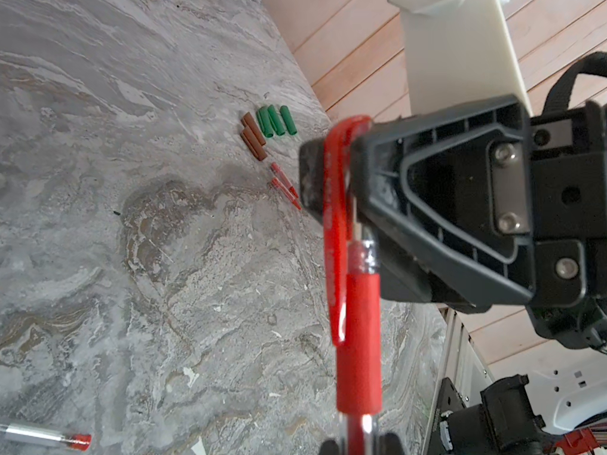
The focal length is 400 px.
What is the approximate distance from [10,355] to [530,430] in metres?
0.492

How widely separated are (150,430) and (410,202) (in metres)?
0.248

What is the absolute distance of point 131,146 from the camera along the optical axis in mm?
367

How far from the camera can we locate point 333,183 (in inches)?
3.75

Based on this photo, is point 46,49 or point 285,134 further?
point 285,134

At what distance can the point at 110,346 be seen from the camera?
0.917 feet

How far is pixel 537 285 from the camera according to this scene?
127mm

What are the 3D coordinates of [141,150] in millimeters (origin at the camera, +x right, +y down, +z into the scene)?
(-137, -62, 374)

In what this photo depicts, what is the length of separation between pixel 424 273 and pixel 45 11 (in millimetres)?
385

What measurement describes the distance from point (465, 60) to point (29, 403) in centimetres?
26.8

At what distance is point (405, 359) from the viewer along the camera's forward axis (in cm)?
56.3

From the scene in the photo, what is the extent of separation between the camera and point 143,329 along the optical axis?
0.300 meters

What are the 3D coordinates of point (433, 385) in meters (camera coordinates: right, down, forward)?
(0.201, 0.226, 0.591)

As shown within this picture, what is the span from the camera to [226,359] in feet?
1.116

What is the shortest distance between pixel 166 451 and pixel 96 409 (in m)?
0.052

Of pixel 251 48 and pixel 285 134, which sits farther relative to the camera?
pixel 251 48

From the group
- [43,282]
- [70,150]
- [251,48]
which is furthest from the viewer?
[251,48]

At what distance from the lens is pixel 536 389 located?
0.451 metres

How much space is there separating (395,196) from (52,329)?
242mm

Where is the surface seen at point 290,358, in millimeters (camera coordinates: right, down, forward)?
(-10, 119, 394)

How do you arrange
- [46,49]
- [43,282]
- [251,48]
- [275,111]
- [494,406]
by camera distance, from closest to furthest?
[43,282] < [46,49] < [494,406] < [275,111] < [251,48]

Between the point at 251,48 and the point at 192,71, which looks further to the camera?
the point at 251,48

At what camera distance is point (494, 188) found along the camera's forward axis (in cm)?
12.8
